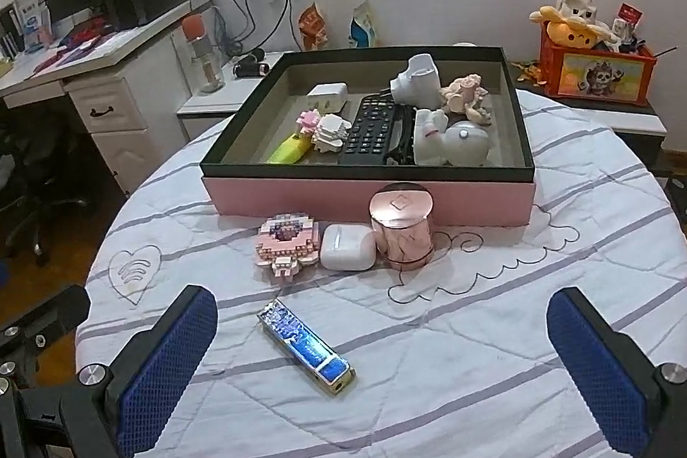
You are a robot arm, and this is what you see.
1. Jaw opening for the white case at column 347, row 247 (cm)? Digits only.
4.2
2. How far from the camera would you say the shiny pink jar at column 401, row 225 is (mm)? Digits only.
267
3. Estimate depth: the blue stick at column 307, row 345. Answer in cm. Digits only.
23.9
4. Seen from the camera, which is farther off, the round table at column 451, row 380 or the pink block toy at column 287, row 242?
pink block toy
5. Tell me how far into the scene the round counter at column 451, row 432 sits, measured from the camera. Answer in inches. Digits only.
7.6
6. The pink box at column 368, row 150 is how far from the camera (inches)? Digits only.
14.7
